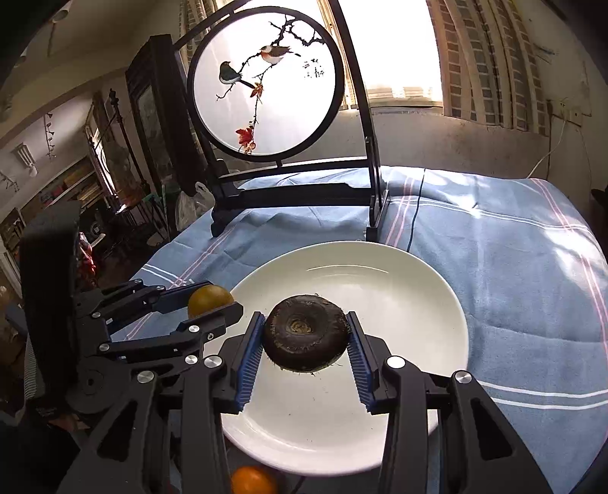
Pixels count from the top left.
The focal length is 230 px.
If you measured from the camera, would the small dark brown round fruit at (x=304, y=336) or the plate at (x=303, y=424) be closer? the small dark brown round fruit
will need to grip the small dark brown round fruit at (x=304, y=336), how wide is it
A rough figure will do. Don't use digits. four centimetres
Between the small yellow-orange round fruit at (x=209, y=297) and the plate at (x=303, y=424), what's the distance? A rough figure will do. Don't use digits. thirteen centimetres
